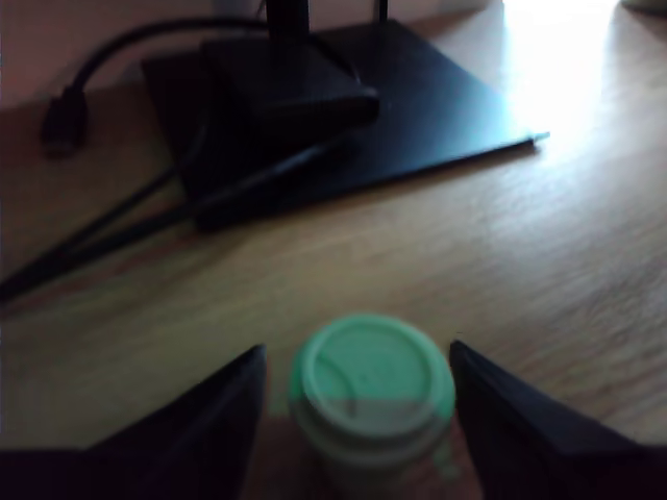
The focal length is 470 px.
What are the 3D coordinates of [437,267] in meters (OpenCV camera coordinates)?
(0.040, 0.006, 0.181)

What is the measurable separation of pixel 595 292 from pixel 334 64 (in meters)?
0.162

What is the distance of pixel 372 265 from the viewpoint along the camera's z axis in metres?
0.183

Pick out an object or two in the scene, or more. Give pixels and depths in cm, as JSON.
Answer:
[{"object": "capsule", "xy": [370, 392], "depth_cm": 9.9}]

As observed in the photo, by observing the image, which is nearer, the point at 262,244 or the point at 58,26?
the point at 262,244

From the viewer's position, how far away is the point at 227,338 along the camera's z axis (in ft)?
0.522

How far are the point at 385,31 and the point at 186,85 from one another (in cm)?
14.1

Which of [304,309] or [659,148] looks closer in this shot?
[304,309]

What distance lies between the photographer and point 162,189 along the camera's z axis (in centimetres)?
21.6

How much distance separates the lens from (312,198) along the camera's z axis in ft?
0.662

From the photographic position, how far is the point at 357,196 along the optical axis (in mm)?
214

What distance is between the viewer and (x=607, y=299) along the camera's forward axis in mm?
169

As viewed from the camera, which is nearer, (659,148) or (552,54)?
(659,148)

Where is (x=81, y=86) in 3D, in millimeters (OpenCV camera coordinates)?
(-139, -91, 265)

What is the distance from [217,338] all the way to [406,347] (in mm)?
77

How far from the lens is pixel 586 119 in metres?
0.261

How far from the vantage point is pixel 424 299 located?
0.557ft

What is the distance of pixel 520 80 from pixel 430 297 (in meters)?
0.193
